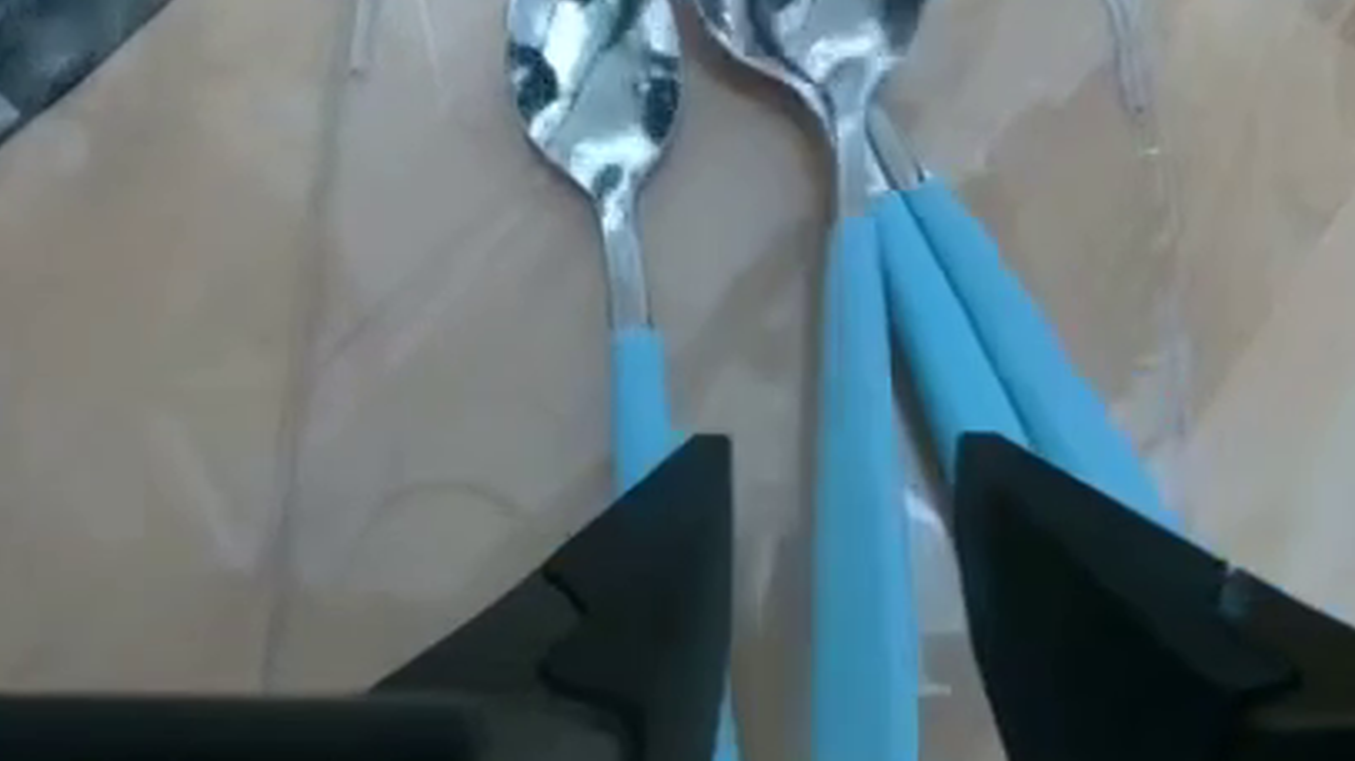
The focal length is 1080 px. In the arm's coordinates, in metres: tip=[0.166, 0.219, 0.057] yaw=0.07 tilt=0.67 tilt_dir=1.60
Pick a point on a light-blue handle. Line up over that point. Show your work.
Light-blue handle: at (859, 515)
Spot straight below the gripper: (804, 516)
Gap right in the picture ~ 0.007 m
Gap up in the picture ~ 0.000 m
Picture right, in the arm's axes = (cos(yaw), sin(yaw)) = (cos(0.07), sin(0.07)) = (0.998, 0.070)
Picture up, in the arm's axes = (-sin(yaw), cos(yaw)) = (-0.070, 0.998)
Move = gap right * picture right + gap up * picture up = 0.007 * (0.998, 0.070) + 0.000 * (-0.070, 0.998) = (0.007, 0.000) m
Target = tip + move = (0.166, 0.219) + (0.007, 0.000) = (0.173, 0.219) m
Length of the move = sqrt(0.007**2 + 0.000**2) = 0.007 m
Already lined up (within 0.02 m)? 0.007 < 0.02, so yes
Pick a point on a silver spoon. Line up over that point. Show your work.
Silver spoon: at (592, 35)
Spot straight below the gripper: (804, 516)
Gap right in the picture ~ -0.033 m
Gap up in the picture ~ 0.081 m
Picture right, in the arm's axes = (cos(yaw), sin(yaw)) = (cos(0.07), sin(0.07)) = (0.998, 0.070)
Picture up, in the arm's axes = (-sin(yaw), cos(yaw)) = (-0.070, 0.998)
Move = gap right * picture right + gap up * picture up = -0.033 * (0.998, 0.070) + 0.081 * (-0.070, 0.998) = (-0.039, 0.079) m
Target = tip + move = (0.166, 0.219) + (-0.039, 0.079) = (0.127, 0.298) m
Length of the move = sqrt((-0.039)**2 + 0.079**2) = 0.088 m
Already lined up (within 0.02 m)? 0.088 >= 0.02, so no
